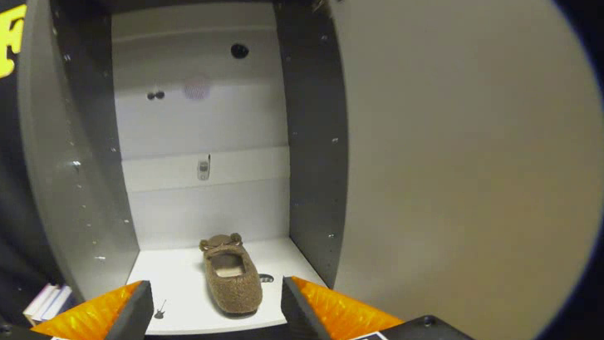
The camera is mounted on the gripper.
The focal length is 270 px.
Prompt: point (213, 215) further from lens than point (362, 231)
Response: Yes.

Prompt: What margin of depth does point (350, 110) have over point (27, 67) in cm? Just the number.
Response: 15.9

